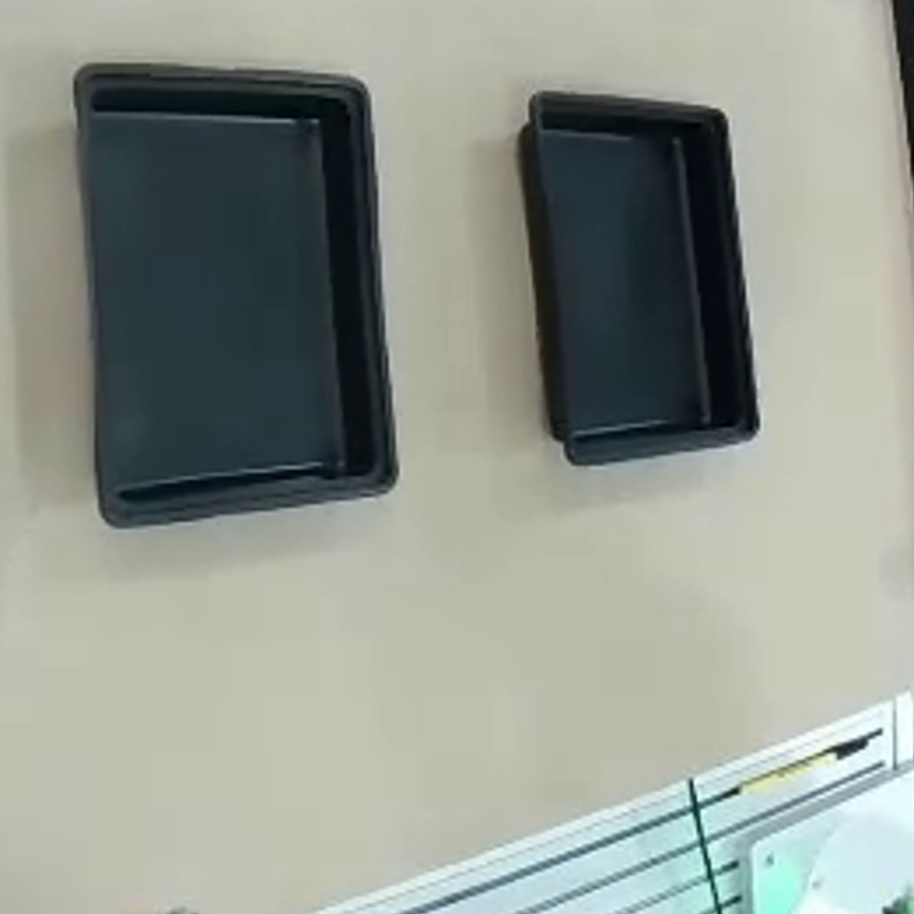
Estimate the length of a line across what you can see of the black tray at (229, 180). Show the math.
True size ≈ 18.8 cm
Opposite edges: (223, 75), (247, 509)
Size in pixels = √((247 − 223)² + (509 − 75)²) = 435 px
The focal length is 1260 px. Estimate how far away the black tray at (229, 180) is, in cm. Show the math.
Depth = focal length × true size ÷ size in pixels = 1260 × 18.8 ÷ 435 = 54.5 cm
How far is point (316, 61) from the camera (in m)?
0.559
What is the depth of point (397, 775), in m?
0.611
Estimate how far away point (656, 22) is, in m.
0.682
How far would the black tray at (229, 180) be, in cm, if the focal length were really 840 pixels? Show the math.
Depth = focal length × true size ÷ size in pixels = 840 × 18.8 ÷ 435 = 36.3 cm
